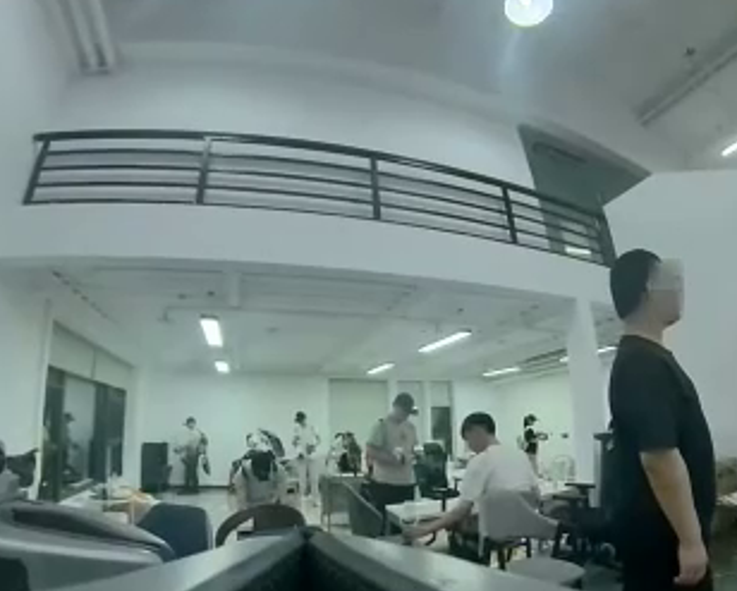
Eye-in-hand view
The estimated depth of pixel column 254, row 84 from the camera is 4.0 m.
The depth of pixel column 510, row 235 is 4.2 m.
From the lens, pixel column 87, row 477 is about 4.3 m away.
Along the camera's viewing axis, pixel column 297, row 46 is 4.1 m out.
